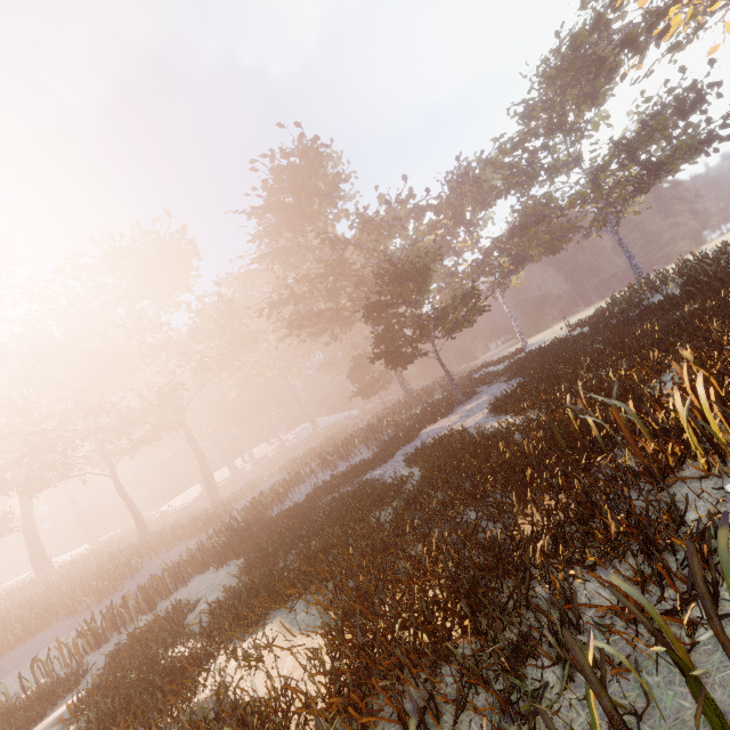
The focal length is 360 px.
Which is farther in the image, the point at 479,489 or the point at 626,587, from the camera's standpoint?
the point at 479,489

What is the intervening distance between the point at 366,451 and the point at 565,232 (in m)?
29.4

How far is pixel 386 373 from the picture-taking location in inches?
1720

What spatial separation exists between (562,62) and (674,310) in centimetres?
2221

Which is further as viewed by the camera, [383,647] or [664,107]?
[664,107]

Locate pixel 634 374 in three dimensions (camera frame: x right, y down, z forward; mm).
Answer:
(6553, 236, 8867)

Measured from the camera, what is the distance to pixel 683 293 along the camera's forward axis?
13.5 meters

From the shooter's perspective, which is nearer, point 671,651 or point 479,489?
point 671,651

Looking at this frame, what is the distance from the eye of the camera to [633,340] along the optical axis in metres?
11.3

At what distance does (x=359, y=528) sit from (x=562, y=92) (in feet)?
108

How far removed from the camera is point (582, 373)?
10.7 metres

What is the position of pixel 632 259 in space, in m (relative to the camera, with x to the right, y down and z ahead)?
(21.35, -8.42, 29.14)

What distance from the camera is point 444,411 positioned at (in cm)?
1972

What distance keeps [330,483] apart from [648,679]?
1497 cm

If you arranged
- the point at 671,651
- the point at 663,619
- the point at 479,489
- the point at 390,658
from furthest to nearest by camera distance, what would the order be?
the point at 479,489, the point at 390,658, the point at 663,619, the point at 671,651

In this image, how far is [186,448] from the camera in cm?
6512

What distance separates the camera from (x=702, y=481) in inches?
177

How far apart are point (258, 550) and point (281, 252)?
31.7m

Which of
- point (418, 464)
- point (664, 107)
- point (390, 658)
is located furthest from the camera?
point (664, 107)

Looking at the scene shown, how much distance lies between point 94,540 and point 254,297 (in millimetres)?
44986

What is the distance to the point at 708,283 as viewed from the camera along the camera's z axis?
12984mm

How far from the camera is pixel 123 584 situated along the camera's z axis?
24500 millimetres

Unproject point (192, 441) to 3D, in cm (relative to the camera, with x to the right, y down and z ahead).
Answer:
(-2190, 976, 4625)
